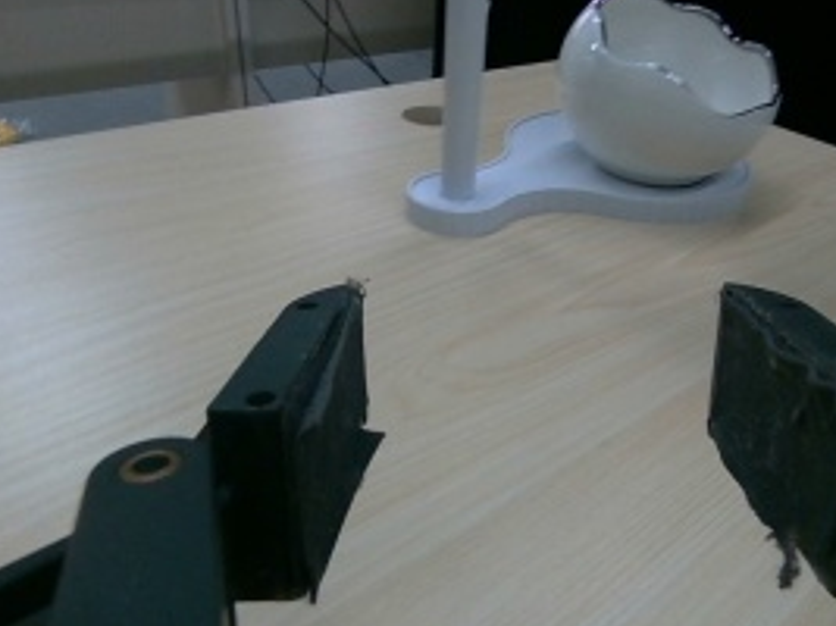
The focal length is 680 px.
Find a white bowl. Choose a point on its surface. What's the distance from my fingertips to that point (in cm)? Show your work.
Where the fingertips would meet: pixel (549, 324), depth ≈ 11.2 cm
White bowl: pixel (671, 89), depth ≈ 35.9 cm
Forward = object depth - fingertip depth = 35.9 - 11.2 = 24.7 cm
Right of the fingertips ≈ 8.8 cm
Down from the fingertips ≈ -11.0 cm
Distance = sqrt(forward^2 + right^2 + down^2) = sqrt(24.7^2 + 8.8^2 + (-11.0)^2) = 28.4 cm
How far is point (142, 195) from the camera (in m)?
0.39
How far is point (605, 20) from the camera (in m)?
0.41
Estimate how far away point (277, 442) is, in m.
0.07
